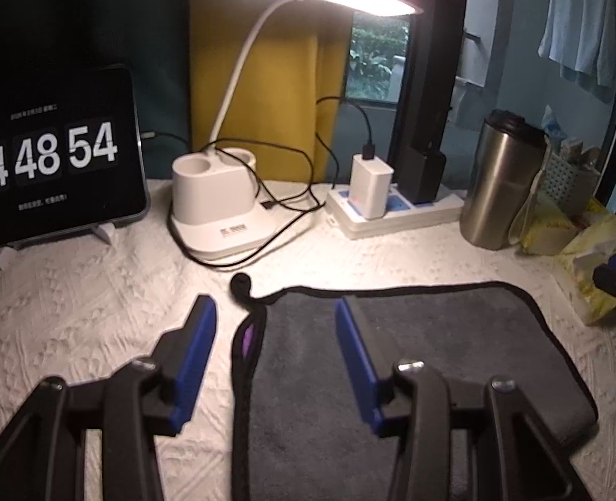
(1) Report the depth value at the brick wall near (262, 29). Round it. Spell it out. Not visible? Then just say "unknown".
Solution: unknown
(2) The dark grey towel near (459, 348) is less than 10 centimetres from camera, true? Not visible? Then just say "unknown".
Solution: No
(3) Find the tablet clock and give the pixel. Not visible? Then just say "unknown".
Solution: (47, 162)
(4) Which has the larger depth value, point (322, 161) or point (294, 88)?
Solution: Point (322, 161)
(5) Is the lit desk lamp more in the foreground than point (478, 32)? Not visible? Then just say "unknown".
Solution: Yes
